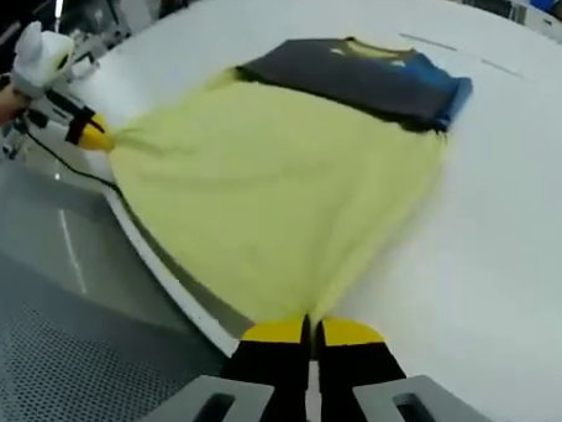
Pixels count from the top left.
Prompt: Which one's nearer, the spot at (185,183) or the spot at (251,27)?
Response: the spot at (185,183)

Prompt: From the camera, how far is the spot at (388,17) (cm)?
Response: about 47.3cm

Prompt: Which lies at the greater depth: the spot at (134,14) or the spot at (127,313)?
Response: the spot at (134,14)

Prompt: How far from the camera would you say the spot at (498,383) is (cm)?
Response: about 10.3cm

